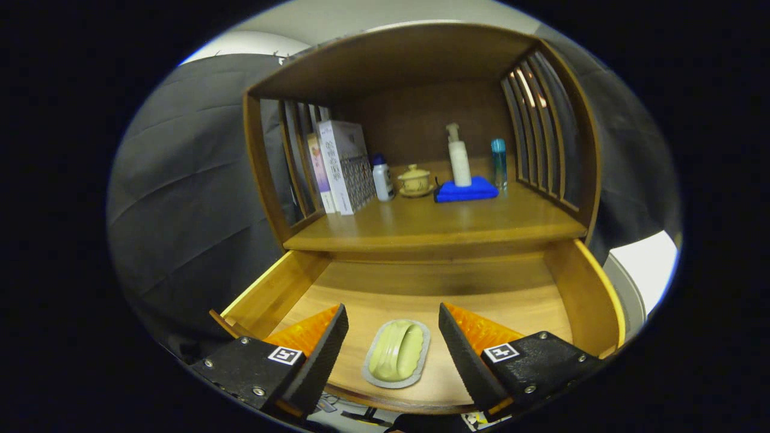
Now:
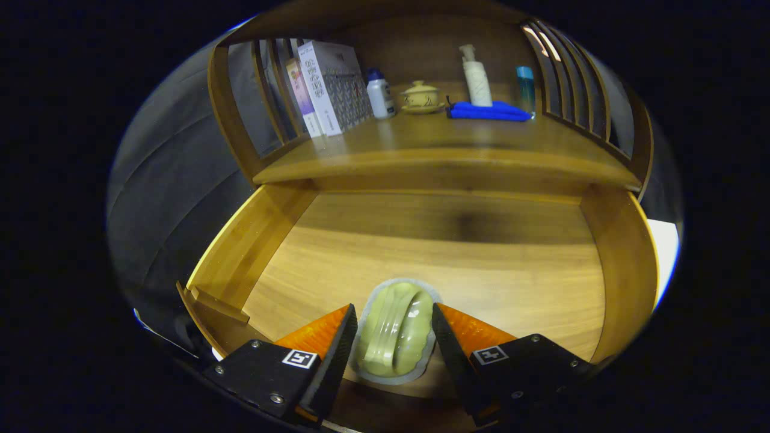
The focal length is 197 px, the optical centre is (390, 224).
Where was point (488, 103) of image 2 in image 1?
[468, 183]
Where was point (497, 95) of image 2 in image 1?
[477, 169]
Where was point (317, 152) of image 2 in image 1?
[333, 229]
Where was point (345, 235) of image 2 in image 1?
[357, 293]
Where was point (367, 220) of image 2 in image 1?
[374, 282]
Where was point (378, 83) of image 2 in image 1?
[381, 168]
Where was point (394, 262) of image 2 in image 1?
[395, 312]
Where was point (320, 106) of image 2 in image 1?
[336, 187]
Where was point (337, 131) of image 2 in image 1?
[349, 212]
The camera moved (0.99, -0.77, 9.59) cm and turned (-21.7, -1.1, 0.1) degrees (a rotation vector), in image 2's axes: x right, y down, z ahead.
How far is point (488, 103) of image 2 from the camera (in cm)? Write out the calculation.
Match in image 1: (468, 183)
Lens distortion: too large to triangulate
Depth by eye ≈ 27.2 cm
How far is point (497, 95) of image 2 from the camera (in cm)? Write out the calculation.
Match in image 1: (477, 169)
Lens distortion: too large to triangulate
Depth by eye ≈ 30.5 cm
